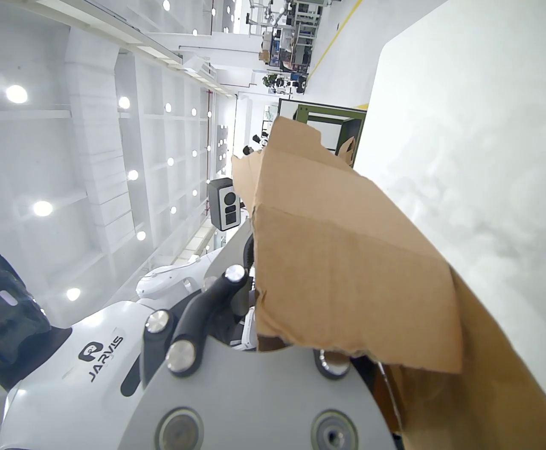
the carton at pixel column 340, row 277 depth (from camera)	0.07m
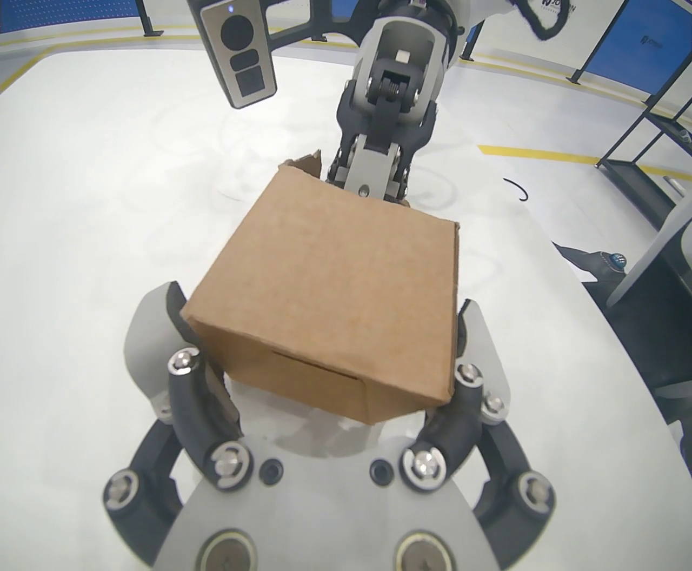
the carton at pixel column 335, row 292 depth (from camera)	0.08m
